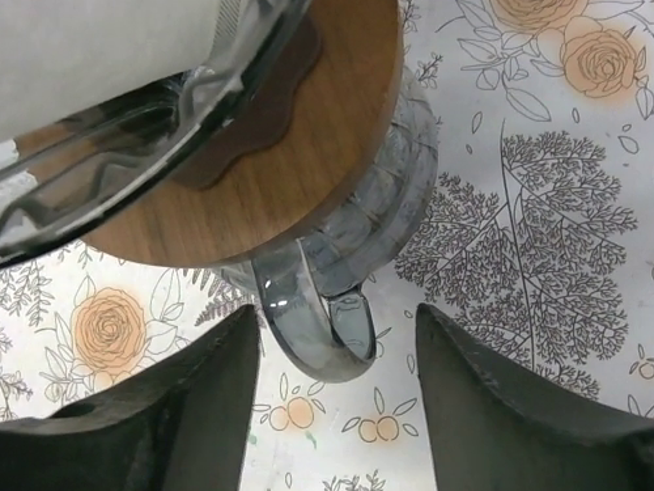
In terms of distance to the camera, between the surface at (480, 414) and the surface at (586, 144) the larger belongs to the surface at (586, 144).
Along the optical axis, the surface at (570, 343) lies beyond the surface at (196, 434) by 10.4 centimetres.
Ranking the surface at (285, 89) and the surface at (492, 382) by depth, the farther comes out as the surface at (285, 89).
The camera is separated from the surface at (433, 73) by 21.1 centimetres.
Between the surface at (433, 73) and the surface at (285, 89), the distance is 12.2 centimetres.
Taking depth into account, the surface at (570, 343) and the surface at (492, 382) are 12.2 centimetres apart.
